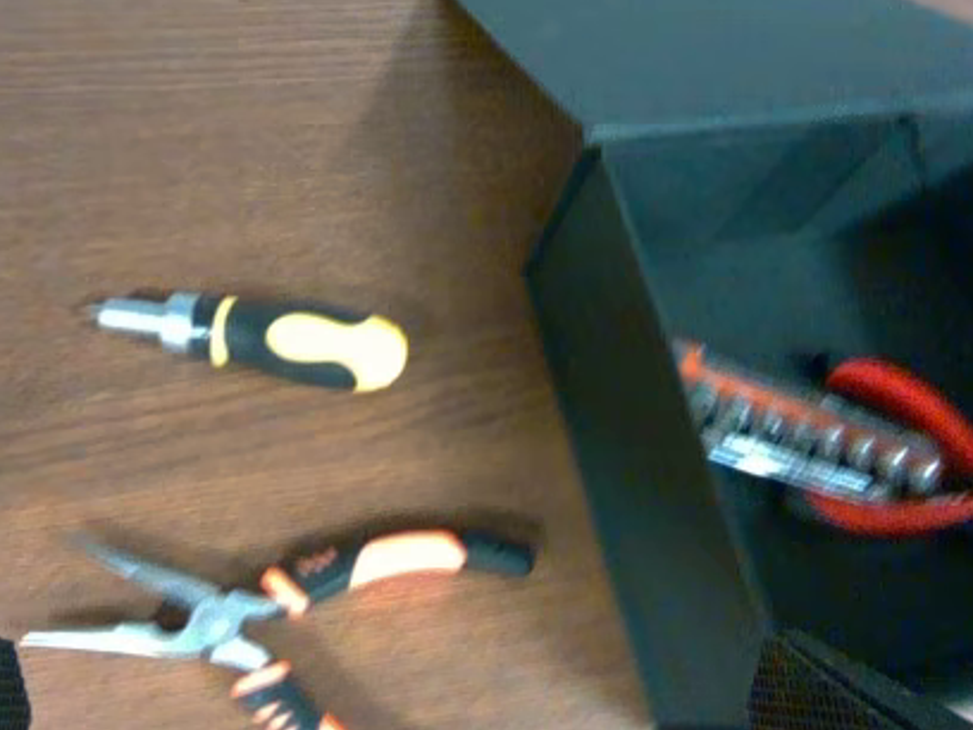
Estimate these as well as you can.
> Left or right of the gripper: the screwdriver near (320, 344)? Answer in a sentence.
In the photo, the screwdriver near (320, 344) is found to the left of the gripper.
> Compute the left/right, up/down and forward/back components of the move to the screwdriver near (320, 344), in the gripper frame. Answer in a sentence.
The hand-frame displacement from the fingertips to the screwdriver near (320, 344) is 1.0 inches left, 1.1 inches down and 7.0 inches forward.
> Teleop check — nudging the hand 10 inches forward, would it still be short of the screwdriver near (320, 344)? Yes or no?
no
